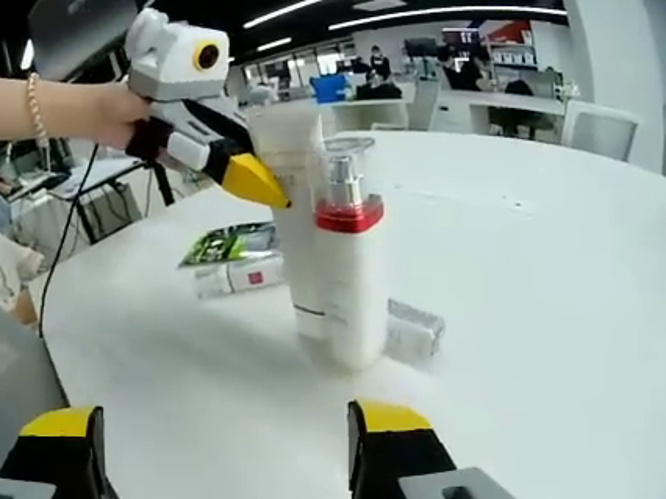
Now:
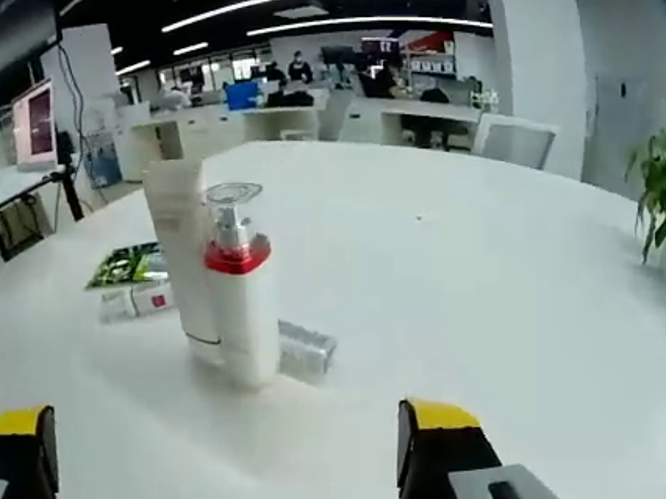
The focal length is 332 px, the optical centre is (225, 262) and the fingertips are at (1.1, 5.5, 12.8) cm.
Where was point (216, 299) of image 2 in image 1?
[325, 263]
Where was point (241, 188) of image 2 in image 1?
[352, 141]
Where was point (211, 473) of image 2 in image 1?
[301, 458]
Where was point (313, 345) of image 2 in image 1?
[421, 325]
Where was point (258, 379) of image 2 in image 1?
[363, 358]
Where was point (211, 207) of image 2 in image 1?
[325, 159]
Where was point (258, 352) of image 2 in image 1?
[366, 326]
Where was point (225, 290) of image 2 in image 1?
[336, 251]
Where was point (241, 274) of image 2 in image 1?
[354, 233]
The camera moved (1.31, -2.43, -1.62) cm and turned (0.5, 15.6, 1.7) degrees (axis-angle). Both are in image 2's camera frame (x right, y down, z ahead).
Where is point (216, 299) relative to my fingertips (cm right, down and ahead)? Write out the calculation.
Same point in image 1: (325, 263)
Lens distortion: small
Without the rotation = (325, 263) rotated by (-0.5, -15.6, -1.7) degrees = (232, 264)
Disparity in y = 264 - 299 = -35 px
Pixels from centre = 264 - 262 = 2 px
Depth = (focal length * move down - pixels from centre * move ahead) / disparity = (332 * (-2.43) - 2 * (-1.62)) / (-35) = (-806.76 - (-3.24)) / (-35) = -803.52 / (-35) = 23.0 cm
Right of the camera = (x - centre x) * depth / focal length = (216 - 225) * 23.0 / 332 = -0.6 cm
Down from the camera = (y - centre y) * depth / focal length = (299 - 262) * 23.0 / 332 = 2.6 cm
From the fingertips = (right, down, depth) - fingertips = (-0.6, 2.6, 23.0) - (1.1, 5.5, 12.8) = (-1.7, -2.9, 10.2) cm
Is that point where the fingertips would close? no
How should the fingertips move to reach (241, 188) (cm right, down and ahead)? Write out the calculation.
Same point in image 1: (352, 141)
Lens distortion: too large to triangulate
Depth by eye ~ 21.3 cm
Right of the camera = (x - centre x) * depth / focal length = (241 - 225) * 21.3 / 332 = 1.0 cm
Down from the camera = (y - centre y) * depth / focal length = (188 - 262) * 21.3 / 332 = -4.7 cm
From the fingertips = (right, down, depth) - fingertips = (1.0, -4.7, 21.3) - (1.1, 5.5, 12.8) = (-0.1, -10.2, 8.5) cm
Is that point where the fingertips would close? no
